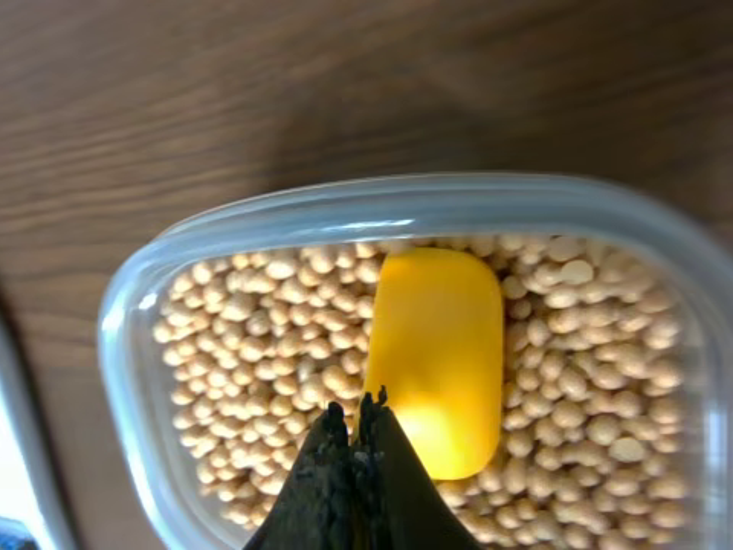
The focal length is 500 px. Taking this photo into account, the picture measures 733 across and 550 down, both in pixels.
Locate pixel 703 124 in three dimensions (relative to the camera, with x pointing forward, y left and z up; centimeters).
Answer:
(14.4, -9.5, 4.2)

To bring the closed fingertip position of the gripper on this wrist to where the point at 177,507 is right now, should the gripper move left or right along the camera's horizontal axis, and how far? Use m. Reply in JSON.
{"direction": "left", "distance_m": 0.055}

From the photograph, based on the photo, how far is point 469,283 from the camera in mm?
118

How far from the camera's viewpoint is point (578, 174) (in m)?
0.157

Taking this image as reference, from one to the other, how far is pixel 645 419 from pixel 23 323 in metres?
0.287

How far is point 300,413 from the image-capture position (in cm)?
14.1

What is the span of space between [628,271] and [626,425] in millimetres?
40

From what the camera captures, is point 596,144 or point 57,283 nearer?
point 596,144

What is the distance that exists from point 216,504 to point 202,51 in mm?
162

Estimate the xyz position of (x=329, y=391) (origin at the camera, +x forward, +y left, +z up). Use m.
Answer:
(0.135, 0.010, -0.032)

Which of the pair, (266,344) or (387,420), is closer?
(387,420)

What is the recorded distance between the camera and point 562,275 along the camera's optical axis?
0.373 ft

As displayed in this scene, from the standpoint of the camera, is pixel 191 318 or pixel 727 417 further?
pixel 191 318

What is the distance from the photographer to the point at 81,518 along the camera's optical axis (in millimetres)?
288

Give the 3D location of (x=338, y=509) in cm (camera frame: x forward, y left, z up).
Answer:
(6.6, 0.4, -3.1)

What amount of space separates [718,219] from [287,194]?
0.409ft

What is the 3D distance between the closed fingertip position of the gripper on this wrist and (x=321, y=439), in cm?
1.6

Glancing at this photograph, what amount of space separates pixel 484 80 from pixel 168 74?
4.77 inches

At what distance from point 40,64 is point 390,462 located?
0.233m

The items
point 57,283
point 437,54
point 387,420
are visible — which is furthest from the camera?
point 57,283

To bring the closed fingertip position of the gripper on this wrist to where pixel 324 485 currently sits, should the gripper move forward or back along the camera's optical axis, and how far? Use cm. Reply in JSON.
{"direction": "back", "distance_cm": 2.7}

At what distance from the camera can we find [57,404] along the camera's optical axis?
10.47 inches

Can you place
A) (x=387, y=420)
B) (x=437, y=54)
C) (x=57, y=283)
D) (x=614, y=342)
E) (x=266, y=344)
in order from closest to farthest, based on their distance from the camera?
(x=387, y=420) < (x=614, y=342) < (x=266, y=344) < (x=437, y=54) < (x=57, y=283)

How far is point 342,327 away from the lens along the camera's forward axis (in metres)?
0.131

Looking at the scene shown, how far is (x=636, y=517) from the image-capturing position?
124mm

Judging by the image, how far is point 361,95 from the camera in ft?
0.558

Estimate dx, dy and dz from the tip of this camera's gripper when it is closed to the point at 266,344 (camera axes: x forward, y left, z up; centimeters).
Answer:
(4.4, 2.3, 1.5)
